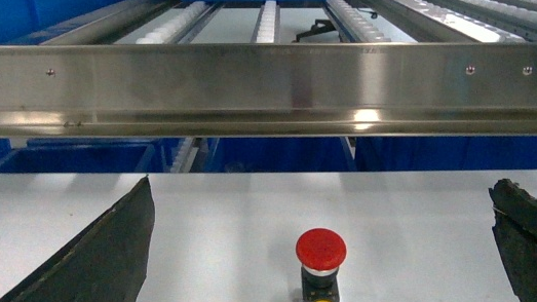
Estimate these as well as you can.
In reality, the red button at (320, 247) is 4 cm wide.
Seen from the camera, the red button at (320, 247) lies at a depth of 31 cm.
